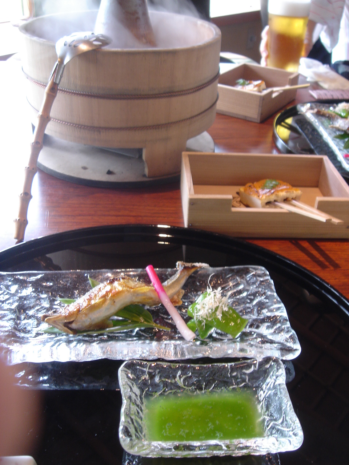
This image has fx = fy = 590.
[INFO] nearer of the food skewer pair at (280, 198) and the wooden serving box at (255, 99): The food skewer pair.
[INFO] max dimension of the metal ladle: 23.8 cm.
